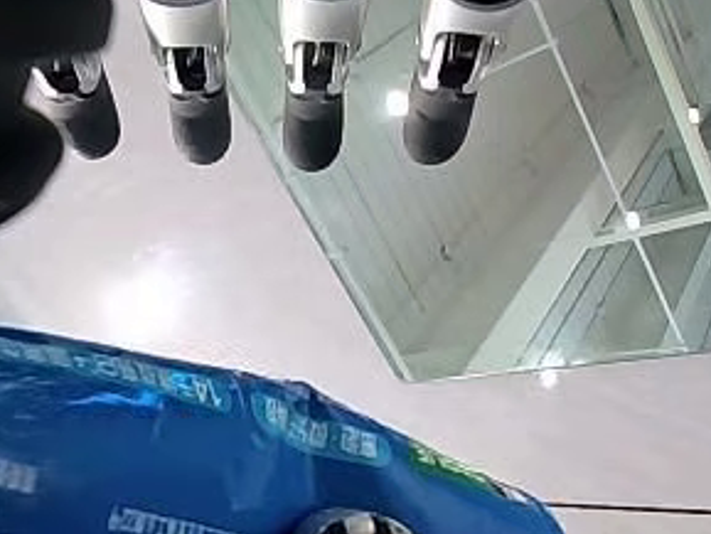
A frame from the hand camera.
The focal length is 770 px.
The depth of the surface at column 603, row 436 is 30.8 inches.
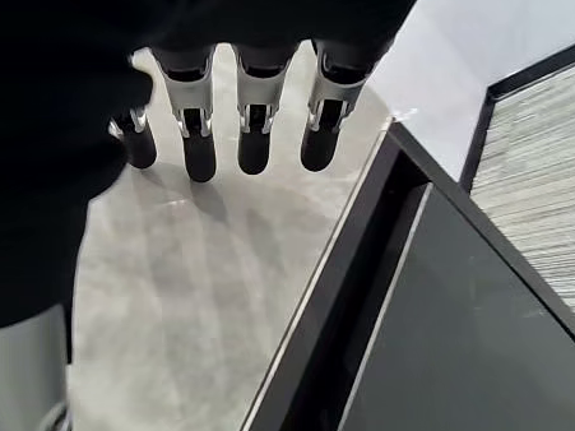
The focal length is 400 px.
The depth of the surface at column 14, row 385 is 2.3 inches.
